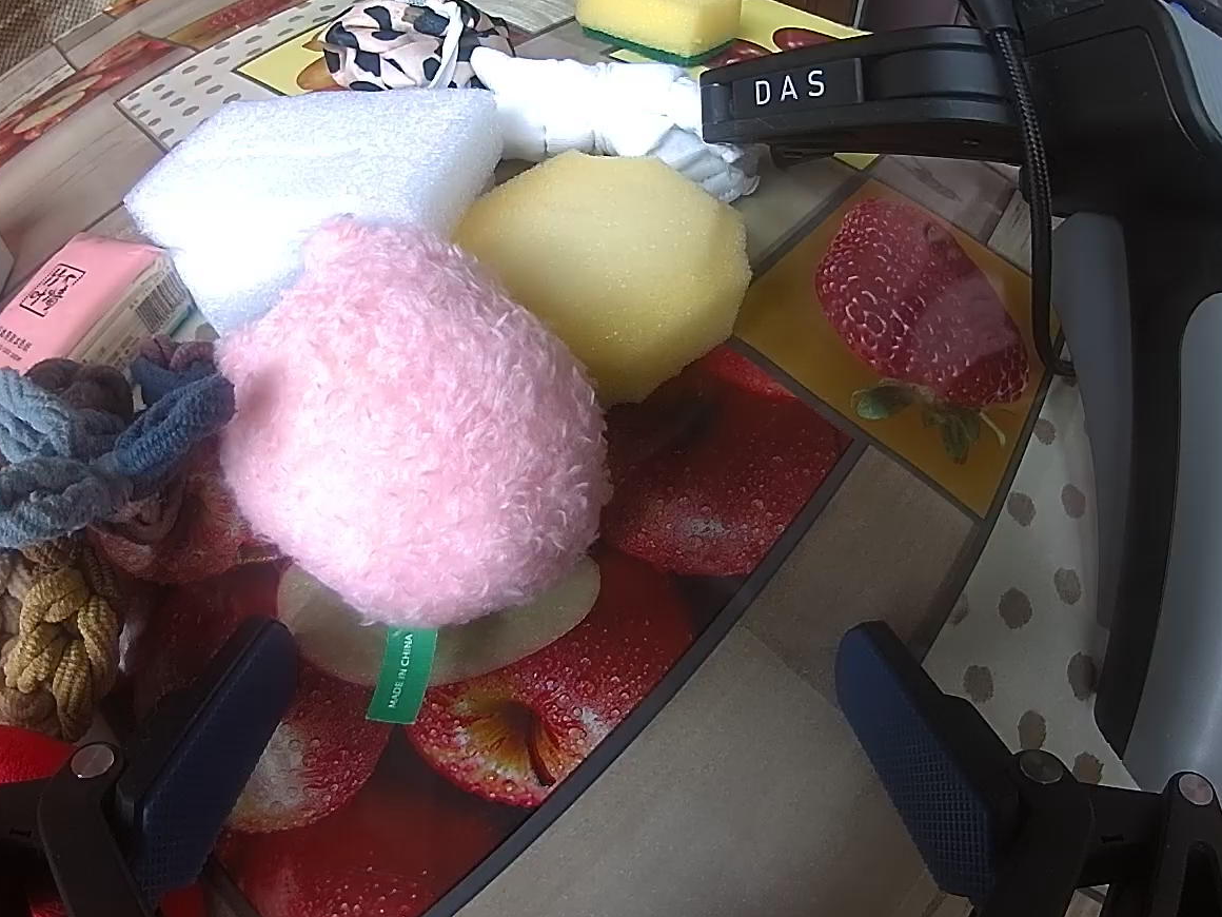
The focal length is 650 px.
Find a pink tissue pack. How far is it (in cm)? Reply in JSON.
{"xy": [97, 297], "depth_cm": 13.1}
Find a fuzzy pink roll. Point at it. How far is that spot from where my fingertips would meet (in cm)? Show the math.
Where the fingertips would meet: at (564, 623), depth ≈ 13.1 cm
Fuzzy pink roll: at (413, 435), depth ≈ 8.7 cm
Forward = object depth − fingertip depth = 8.7 − 13.1 = -4.4 cm
Right of the fingertips ≈ -2.1 cm
Down from the fingertips ≈ -3.7 cm
Total distance = √(forward² + right² + down²) = √((-4.4)² + (-2.1)² + (-3.7)²) = 6.1 cm
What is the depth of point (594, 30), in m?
0.239
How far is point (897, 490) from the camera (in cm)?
12.9
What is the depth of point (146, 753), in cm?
6.6
